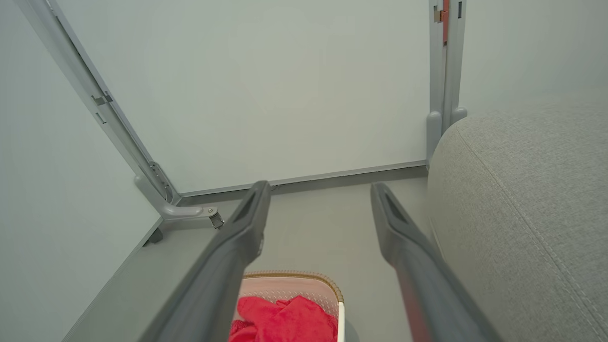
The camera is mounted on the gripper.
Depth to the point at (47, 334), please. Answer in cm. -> 54.1 centimetres
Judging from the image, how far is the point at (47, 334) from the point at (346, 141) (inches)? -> 34.7 inches
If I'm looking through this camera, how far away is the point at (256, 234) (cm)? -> 8.9 centimetres
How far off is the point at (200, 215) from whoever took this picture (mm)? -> 864 millimetres
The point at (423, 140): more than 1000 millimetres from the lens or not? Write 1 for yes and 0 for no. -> 0
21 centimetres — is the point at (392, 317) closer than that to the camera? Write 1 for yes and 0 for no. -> 0
